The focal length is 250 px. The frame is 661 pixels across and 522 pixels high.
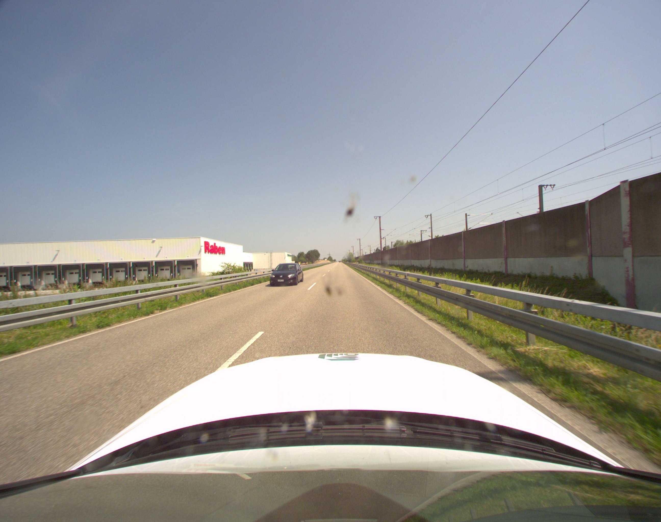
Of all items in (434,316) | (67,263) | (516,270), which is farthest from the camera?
(67,263)

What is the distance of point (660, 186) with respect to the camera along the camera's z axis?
6572 mm

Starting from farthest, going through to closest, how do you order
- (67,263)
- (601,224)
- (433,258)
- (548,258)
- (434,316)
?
(67,263)
(433,258)
(548,258)
(601,224)
(434,316)

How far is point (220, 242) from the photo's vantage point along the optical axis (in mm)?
55891

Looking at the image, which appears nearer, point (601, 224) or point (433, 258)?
point (601, 224)

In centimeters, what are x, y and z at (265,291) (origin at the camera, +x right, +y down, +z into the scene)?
(-366, 166, 1301)

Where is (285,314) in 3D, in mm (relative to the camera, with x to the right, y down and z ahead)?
(-1422, 1566, 7078)

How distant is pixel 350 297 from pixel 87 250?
58.2 metres

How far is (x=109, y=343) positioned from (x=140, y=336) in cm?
50

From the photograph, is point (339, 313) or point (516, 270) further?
point (516, 270)

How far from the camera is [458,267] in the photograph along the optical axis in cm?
2107

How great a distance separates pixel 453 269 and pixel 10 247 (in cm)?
7298

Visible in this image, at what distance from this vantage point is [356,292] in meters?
11.8

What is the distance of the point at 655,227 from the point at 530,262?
6.61 m

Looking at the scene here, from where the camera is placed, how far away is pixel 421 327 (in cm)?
559

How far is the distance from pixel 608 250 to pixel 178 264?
175 ft

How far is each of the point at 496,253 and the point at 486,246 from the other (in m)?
1.20

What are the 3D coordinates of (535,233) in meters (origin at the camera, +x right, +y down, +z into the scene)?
(10.26, -1.30, 12.64)

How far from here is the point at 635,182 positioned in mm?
7130

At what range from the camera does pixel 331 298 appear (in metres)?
10.2

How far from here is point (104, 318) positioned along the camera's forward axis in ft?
25.1

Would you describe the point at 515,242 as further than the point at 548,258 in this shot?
Yes

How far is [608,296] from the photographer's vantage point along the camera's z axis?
830 centimetres
